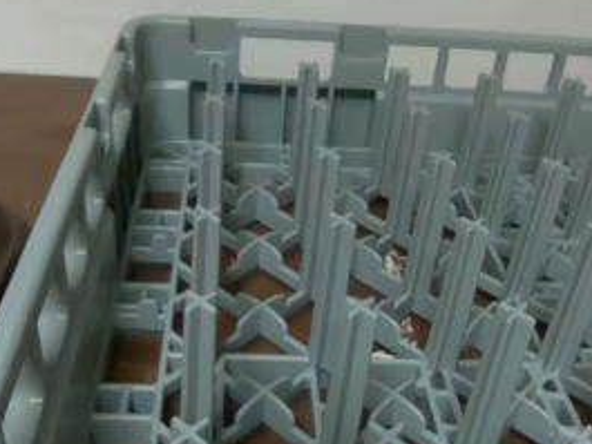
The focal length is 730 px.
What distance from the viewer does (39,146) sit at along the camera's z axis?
0.498m

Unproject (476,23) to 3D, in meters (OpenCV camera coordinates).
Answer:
(0.146, -0.161, 0.585)

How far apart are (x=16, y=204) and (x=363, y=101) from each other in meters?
0.230

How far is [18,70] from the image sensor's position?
0.596m

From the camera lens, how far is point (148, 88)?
0.314m

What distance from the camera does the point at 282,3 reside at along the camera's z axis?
22.51 inches

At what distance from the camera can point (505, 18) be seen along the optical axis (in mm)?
583

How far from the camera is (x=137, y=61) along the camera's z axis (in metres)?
0.303

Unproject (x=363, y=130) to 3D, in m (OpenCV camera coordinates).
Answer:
(0.032, -0.044, 0.345)

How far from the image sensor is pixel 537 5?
578mm

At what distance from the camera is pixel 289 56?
60.2cm

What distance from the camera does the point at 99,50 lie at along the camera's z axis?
0.588 metres

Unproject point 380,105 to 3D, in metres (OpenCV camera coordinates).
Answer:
(0.039, -0.055, 0.339)
